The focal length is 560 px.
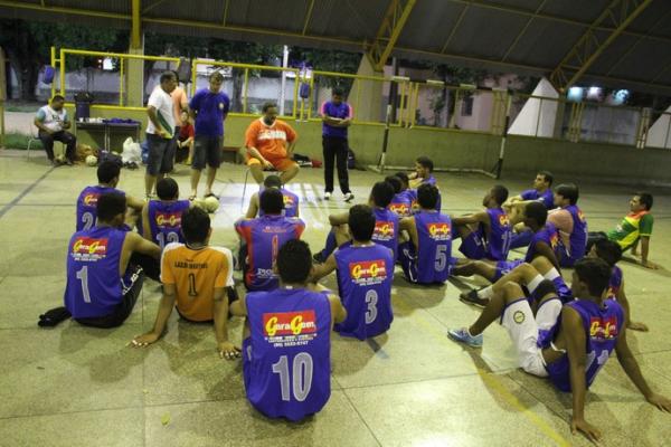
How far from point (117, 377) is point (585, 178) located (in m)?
17.2

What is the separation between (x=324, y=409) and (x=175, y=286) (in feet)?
4.47

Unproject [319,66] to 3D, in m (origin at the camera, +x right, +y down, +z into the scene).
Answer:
(-0.81, -7.83, 28.16)

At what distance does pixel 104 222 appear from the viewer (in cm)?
400

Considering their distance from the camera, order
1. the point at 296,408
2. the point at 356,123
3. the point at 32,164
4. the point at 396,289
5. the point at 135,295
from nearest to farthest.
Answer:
the point at 296,408 < the point at 135,295 < the point at 396,289 < the point at 32,164 < the point at 356,123

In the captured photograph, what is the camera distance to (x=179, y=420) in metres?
3.04

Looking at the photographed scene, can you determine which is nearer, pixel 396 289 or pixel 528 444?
pixel 528 444

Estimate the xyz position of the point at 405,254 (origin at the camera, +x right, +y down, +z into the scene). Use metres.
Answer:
(0.70, 0.31, 5.65)

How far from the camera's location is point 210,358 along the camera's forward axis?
3.79m

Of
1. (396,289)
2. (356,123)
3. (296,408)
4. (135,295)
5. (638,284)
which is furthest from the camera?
(356,123)

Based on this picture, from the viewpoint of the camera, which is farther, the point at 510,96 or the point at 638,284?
the point at 510,96

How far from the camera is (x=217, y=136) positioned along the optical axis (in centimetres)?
848

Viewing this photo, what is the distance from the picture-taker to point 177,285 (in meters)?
3.91

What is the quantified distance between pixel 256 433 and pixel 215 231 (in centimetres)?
431

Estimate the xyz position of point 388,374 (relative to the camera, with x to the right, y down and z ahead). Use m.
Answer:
(0.35, 1.01, 3.77)

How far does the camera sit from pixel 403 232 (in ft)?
19.0

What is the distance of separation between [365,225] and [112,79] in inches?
1320

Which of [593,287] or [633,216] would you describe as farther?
[633,216]

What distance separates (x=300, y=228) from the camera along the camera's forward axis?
4.63 m

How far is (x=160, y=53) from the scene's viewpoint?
27953mm

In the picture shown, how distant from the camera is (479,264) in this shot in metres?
5.65

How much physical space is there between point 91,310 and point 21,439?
136cm

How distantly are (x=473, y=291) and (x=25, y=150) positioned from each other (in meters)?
11.7
